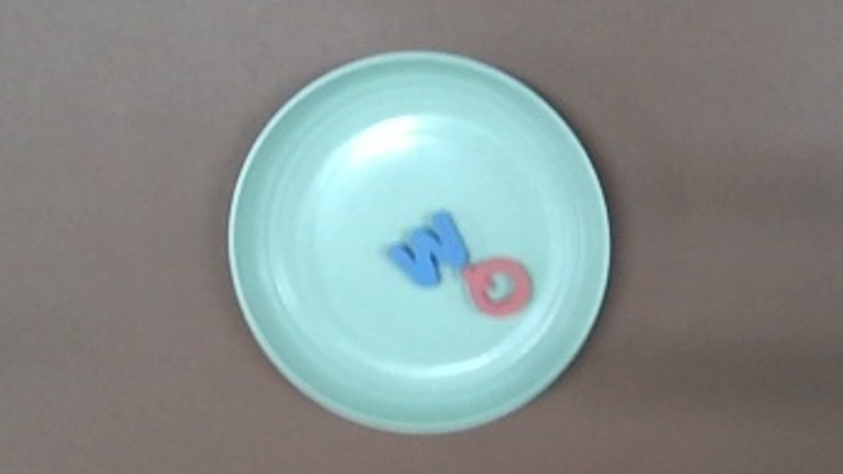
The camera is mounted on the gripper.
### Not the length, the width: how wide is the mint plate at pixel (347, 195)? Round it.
20 cm

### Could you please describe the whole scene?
A round, pale green plate rests on a plain brownish surface and is viewed from above. Two letter-shaped pieces lie close together on the plate: a blue one resembling a W or an M, and a red one resembling a Q. Nothing else is apparent on the surrounding surface.

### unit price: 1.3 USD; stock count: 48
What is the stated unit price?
The stated unit price is 1.3 USD.

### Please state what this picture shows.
The picture shows a round mint-green plate holding a blue letter-shaped piece and a red ring-like letter-shaped piece.

